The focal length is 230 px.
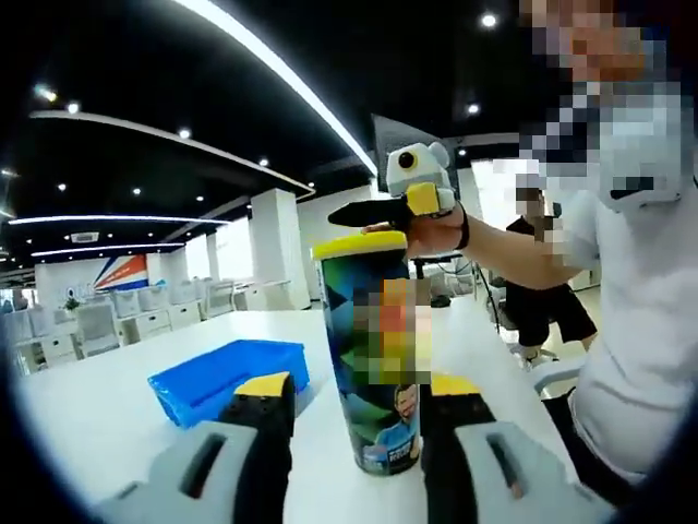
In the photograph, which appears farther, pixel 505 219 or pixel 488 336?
pixel 505 219

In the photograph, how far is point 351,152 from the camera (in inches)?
152.33

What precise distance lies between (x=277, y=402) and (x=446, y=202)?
215 millimetres

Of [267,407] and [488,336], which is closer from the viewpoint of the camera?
[267,407]

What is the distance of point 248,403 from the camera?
7.1cm

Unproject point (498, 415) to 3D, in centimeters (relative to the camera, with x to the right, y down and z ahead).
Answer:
(16.4, 17.2, 18.5)

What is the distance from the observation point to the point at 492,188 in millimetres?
3895

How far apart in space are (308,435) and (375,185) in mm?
5193

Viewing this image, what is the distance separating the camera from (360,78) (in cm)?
196.1

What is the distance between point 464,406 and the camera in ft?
0.223

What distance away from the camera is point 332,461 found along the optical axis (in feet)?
0.562

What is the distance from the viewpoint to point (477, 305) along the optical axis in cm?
64.2

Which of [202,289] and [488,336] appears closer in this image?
[488,336]

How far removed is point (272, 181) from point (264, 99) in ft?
7.920

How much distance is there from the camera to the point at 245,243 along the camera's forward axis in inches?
204.21

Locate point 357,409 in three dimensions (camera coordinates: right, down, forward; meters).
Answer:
(0.000, 0.101, 0.139)

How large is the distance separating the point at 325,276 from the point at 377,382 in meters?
0.076

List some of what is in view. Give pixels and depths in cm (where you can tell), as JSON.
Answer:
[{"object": "chip container", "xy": [376, 349], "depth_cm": 13.1}, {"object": "blue box", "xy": [224, 377], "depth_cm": 33.5}, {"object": "white table", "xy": [98, 415]}]
